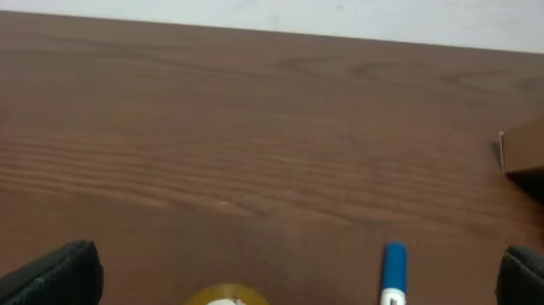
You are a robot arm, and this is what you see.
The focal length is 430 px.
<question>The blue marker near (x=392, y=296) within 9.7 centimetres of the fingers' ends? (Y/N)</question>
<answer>N</answer>
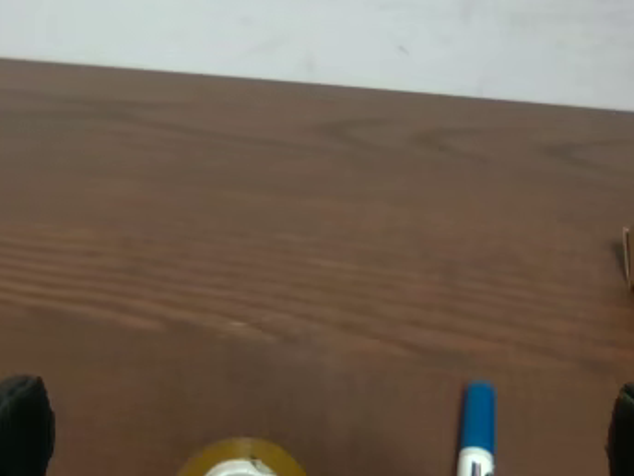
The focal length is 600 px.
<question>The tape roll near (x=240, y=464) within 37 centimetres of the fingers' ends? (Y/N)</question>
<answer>Y</answer>
